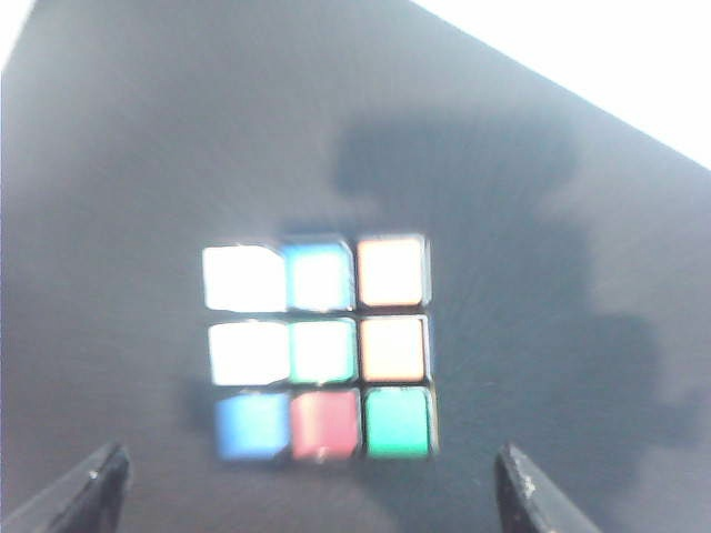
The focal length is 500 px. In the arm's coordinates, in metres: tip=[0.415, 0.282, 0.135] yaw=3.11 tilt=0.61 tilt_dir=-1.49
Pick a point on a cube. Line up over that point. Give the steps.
Cube: pixel (320, 348)
Going straight down, the gripper lands at: (342, 410)
Error right in the picture: about -0.007 m
Error up in the picture: about 0.017 m
Picture right, in the arm's axes = (cos(yaw), sin(yaw)) = (cos(3.11), sin(3.11)) = (-1.000, 0.032)
Picture up, in the arm's axes = (-sin(yaw), cos(yaw)) = (-0.032, -1.000)
Move = error right * picture right + error up * picture up = -0.007 * (-1.000, 0.032) + 0.017 * (-0.032, -1.000) = (0.006, -0.017) m
New position = tip + move = (0.415, 0.282) + (0.006, -0.017) = (0.421, 0.265) m
Length of the move = sqrt(0.006^2 + (-0.017)^2) = 0.018 m
Lined up before moving (within 0.02 m)? 0.018 < 0.02, so yes
